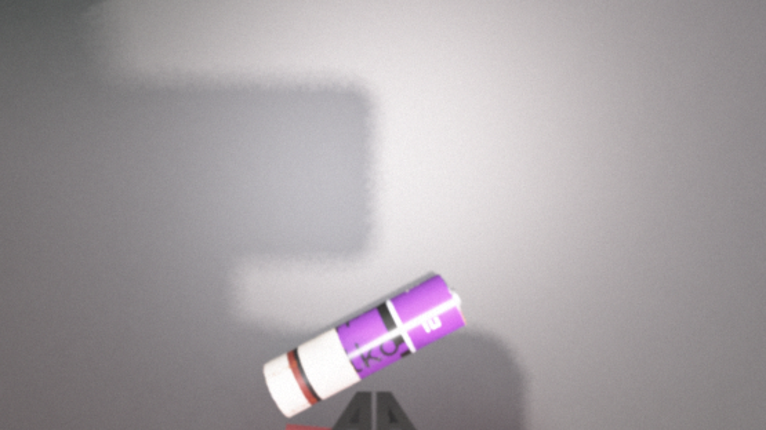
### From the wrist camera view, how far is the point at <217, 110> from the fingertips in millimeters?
82

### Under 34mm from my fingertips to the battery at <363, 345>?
yep

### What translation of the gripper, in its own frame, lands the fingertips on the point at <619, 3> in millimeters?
63 right; 93 up; 37 forward

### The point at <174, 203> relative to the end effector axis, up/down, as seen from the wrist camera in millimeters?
41 up

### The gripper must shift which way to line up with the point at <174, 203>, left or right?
left

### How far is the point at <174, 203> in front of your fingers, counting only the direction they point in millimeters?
29

